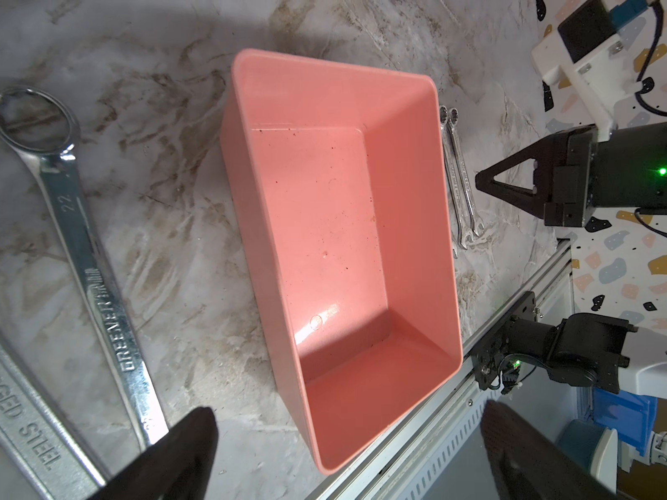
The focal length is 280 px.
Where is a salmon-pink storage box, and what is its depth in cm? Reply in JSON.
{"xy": [330, 131], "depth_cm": 25.4}
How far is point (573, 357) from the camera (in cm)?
37.4
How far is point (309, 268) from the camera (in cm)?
24.9
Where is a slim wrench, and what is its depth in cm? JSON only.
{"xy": [52, 163], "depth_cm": 15.5}
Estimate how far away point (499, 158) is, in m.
0.44
